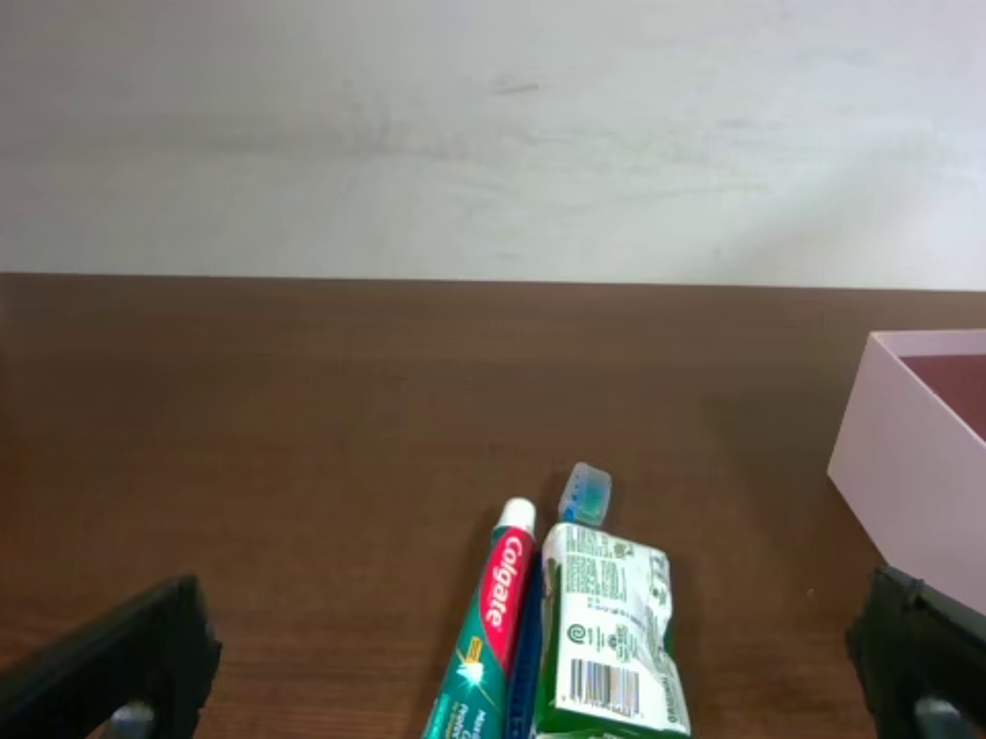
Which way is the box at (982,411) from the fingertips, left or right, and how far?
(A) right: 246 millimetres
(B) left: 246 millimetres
A
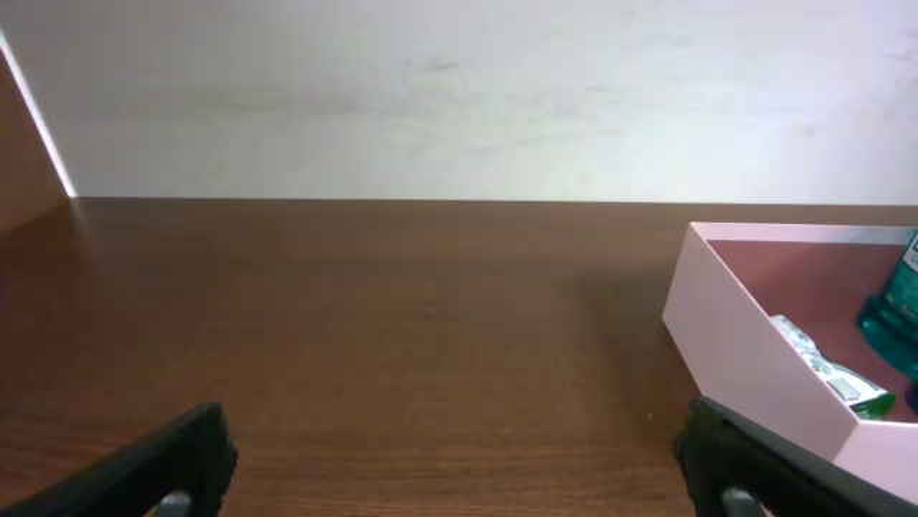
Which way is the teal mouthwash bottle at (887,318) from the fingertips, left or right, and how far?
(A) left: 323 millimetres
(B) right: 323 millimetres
B
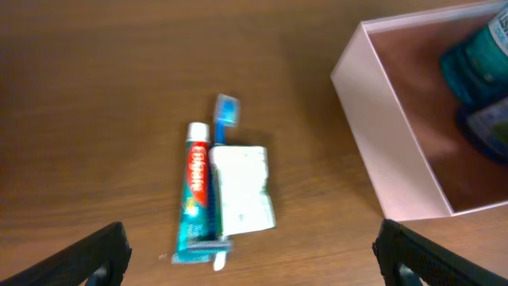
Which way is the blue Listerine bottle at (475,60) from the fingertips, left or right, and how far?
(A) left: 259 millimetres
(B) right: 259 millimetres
B
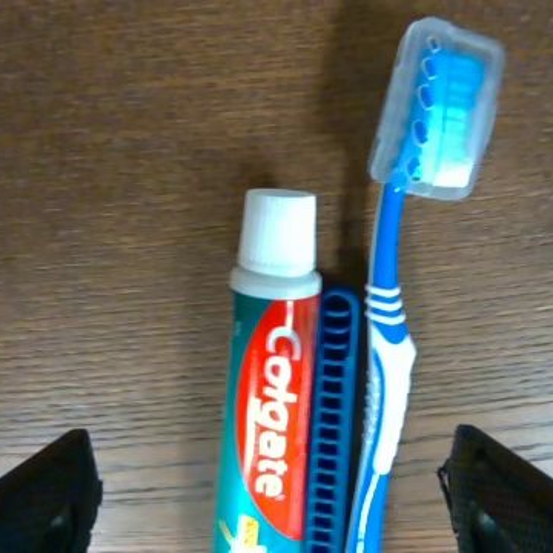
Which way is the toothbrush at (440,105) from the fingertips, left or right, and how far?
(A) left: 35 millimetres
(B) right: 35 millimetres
B
